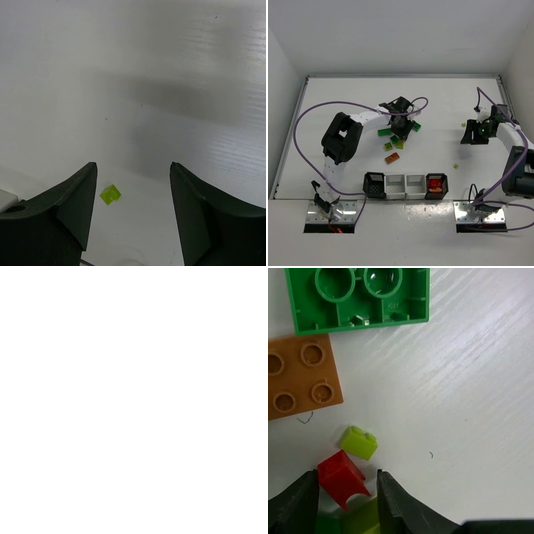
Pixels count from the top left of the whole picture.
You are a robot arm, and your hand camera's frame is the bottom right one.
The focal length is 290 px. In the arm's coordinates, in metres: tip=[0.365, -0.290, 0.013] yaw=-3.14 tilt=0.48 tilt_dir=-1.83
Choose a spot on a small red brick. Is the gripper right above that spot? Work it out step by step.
Small red brick: pixel (341, 477)
Spot straight below the gripper: (346, 476)
Error right in the picture ~ -0.003 m
Error up in the picture ~ 0.004 m
Picture right, in the arm's axes = (cos(yaw), sin(yaw)) = (cos(-3.14), sin(-3.14)) = (-1.000, -0.002)
Picture up, in the arm's axes = (-sin(yaw), cos(yaw)) = (0.002, -1.000)
Move = error right * picture right + error up * picture up = -0.003 * (-1.000, -0.002) + 0.004 * (0.002, -1.000) = (0.003, -0.004) m
Goal = tip + move = (0.365, -0.290) + (0.003, -0.004) = (0.368, -0.294) m
Length of the move = sqrt(0.003**2 + (-0.004)**2) = 0.005 m
Lined up (within 0.02 m)? 0.005 < 0.02, so yes
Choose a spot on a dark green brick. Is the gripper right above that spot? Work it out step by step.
Dark green brick: pixel (356, 292)
Spot straight below the gripper: (346, 476)
Error right in the picture ~ 0.004 m
Error up in the picture ~ 0.084 m
Picture right, in the arm's axes = (cos(yaw), sin(yaw)) = (cos(-3.14), sin(-3.14)) = (-1.000, -0.002)
Picture up, in the arm's axes = (-sin(yaw), cos(yaw)) = (0.002, -1.000)
Move = error right * picture right + error up * picture up = 0.004 * (-1.000, -0.002) + 0.084 * (0.002, -1.000) = (-0.004, -0.084) m
Goal = tip + move = (0.365, -0.290) + (-0.004, -0.084) = (0.361, -0.374) m
Length of the move = sqrt((-0.004)**2 + (-0.084)**2) = 0.084 m
Lined up (within 0.02 m)? 0.084 >= 0.02, so no
